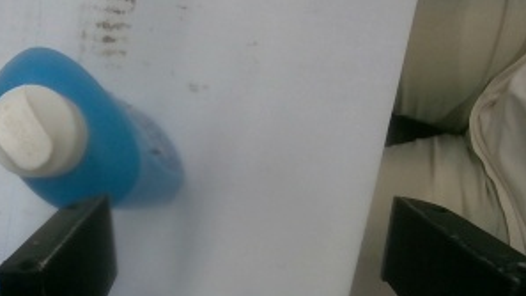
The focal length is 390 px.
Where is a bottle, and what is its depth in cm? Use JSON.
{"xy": [84, 148], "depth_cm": 14.0}
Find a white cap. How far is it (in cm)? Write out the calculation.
Location: (38, 130)
Endpoints: (38, 85), (38, 176)
Apparent size = 176 - 85 = 91 px
Physical size ≈ 3.2 cm
Depth = focal length * physical size / apparent size = 390 * 3.2 / 91 = 13.7 cm
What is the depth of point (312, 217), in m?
0.32
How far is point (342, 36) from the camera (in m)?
0.31
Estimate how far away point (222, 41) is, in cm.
31.4
